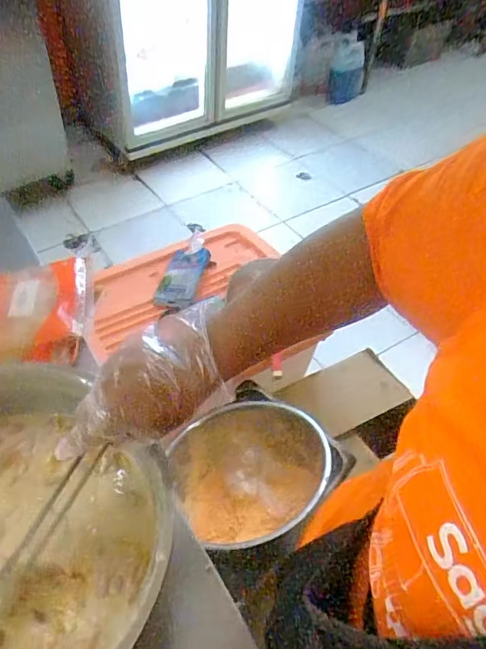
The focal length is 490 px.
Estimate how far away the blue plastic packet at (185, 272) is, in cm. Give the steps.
Opposite edges: (202, 229), (165, 308)
True span ≈ 25.4 cm
Span in pixels = √((202 - 165)² + (308 - 229)²) = 87 px
Depth = focal length × true span / span in pixels = 490 × 25.4 / 87 = 143.1 cm
